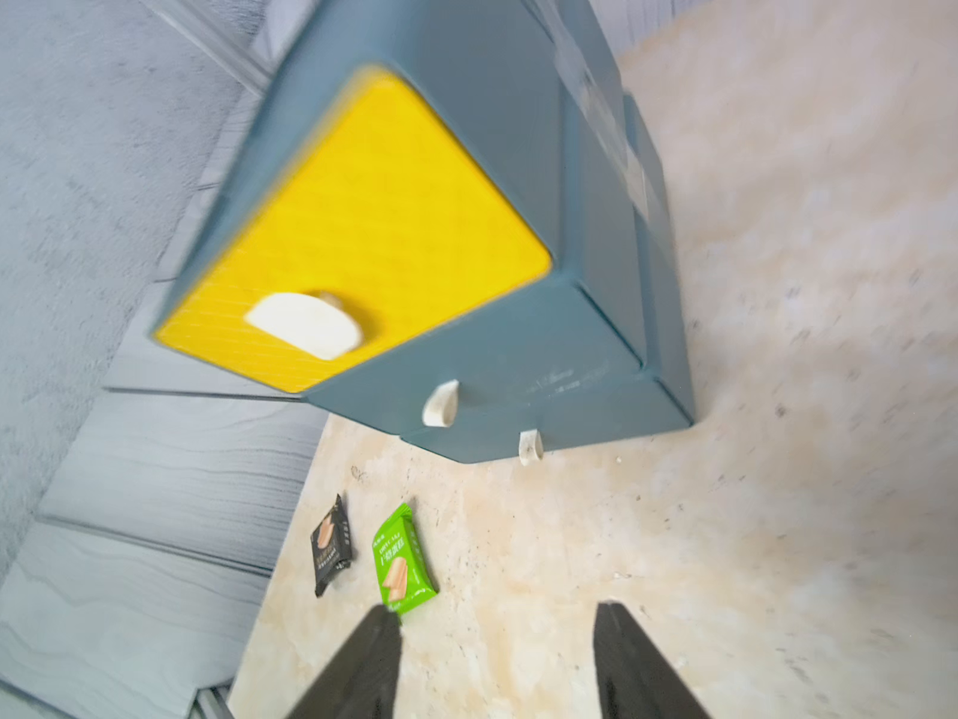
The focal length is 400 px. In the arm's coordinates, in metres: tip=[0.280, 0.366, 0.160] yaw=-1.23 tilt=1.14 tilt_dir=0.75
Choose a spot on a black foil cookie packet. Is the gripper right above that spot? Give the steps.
Black foil cookie packet: pixel (333, 535)
Spot straight below the gripper: (715, 617)
Error right in the picture ≈ -0.334 m
Error up in the picture ≈ 0.067 m
Picture right, in the arm's axes = (cos(yaw), sin(yaw)) = (cos(-1.23), sin(-1.23)) = (0.334, -0.942)
Picture up, in the arm's axes = (-sin(yaw), cos(yaw)) = (0.942, 0.334)
Move = error right × picture right + error up × picture up = -0.334 × (0.334, -0.942) + 0.067 × (0.942, 0.334) = (-0.048, 0.337) m
Goal = tip + move = (0.280, 0.366) + (-0.048, 0.337) = (0.232, 0.703) m
Length of the move = √((-0.048)² + 0.337²) = 0.340 m
Lined up (within 0.02 m)? 0.340 ≥ 0.02, so no
